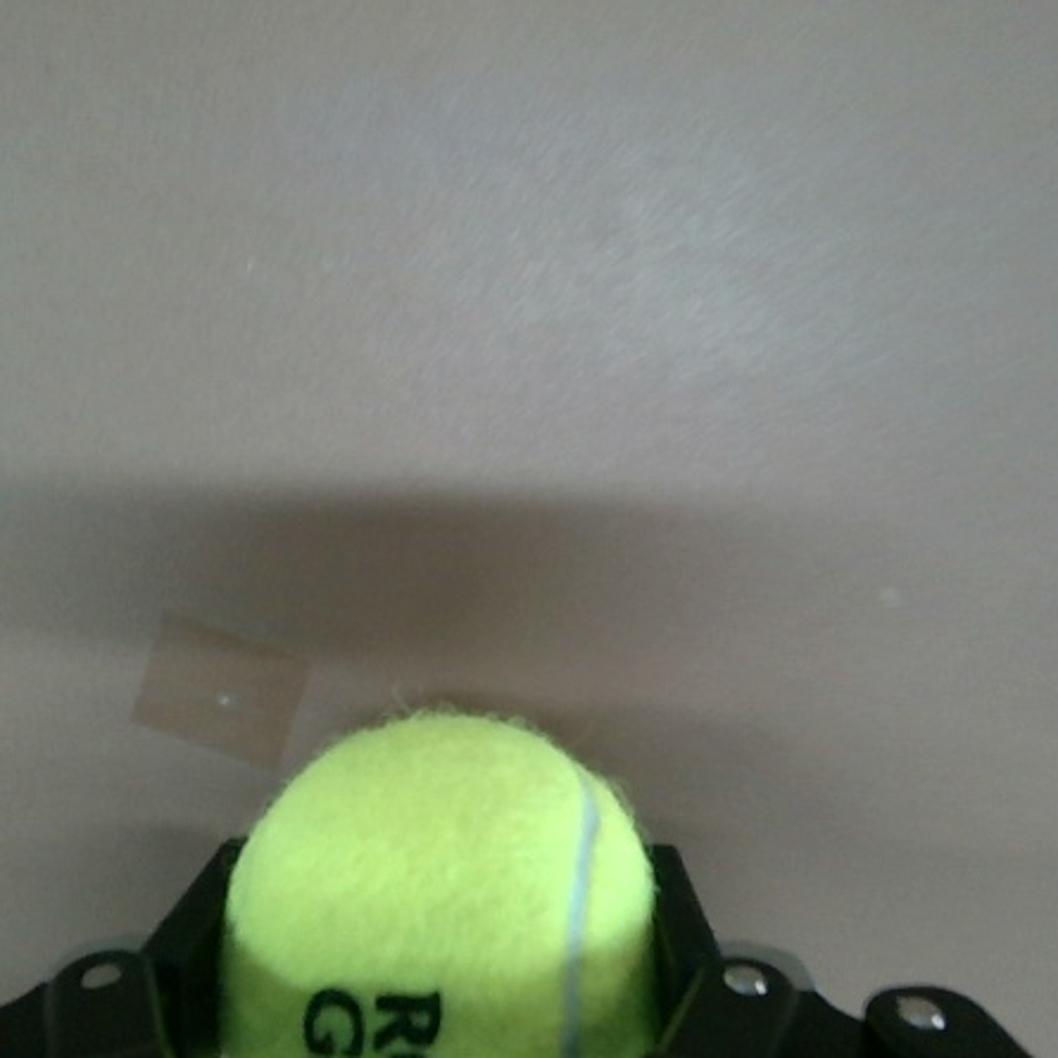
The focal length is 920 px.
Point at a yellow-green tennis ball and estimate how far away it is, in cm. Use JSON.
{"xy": [441, 899], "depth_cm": 11.2}
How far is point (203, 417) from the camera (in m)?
0.17
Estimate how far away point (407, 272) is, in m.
0.17
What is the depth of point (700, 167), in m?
0.16
